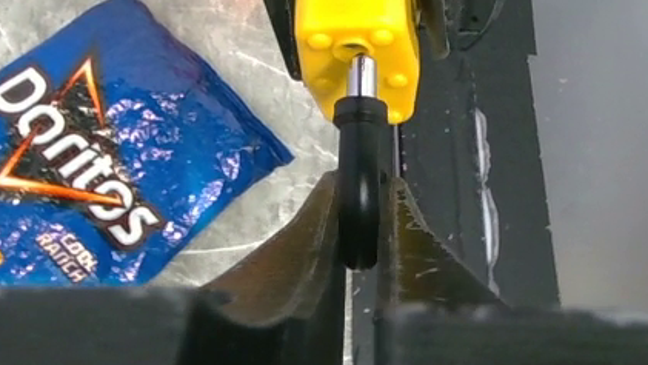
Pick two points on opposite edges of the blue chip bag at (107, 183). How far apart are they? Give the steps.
Physical size ≈ 16.1 cm
Edges: (16, 62), (167, 262)
Apparent size = √((167 − 16)² + (262 − 62)²) = 251 px
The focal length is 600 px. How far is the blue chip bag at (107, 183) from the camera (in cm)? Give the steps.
Distance = focal length × physical size ÷ apparent size = 600 × 16.1 ÷ 251 = 38.5 cm
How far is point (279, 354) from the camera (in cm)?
4.6
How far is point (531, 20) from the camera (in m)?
0.528
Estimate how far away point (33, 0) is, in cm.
43.2
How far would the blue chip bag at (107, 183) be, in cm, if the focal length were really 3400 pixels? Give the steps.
Distance = focal length × physical size ÷ apparent size = 3400 × 16.1 ÷ 251 = 218.1 cm
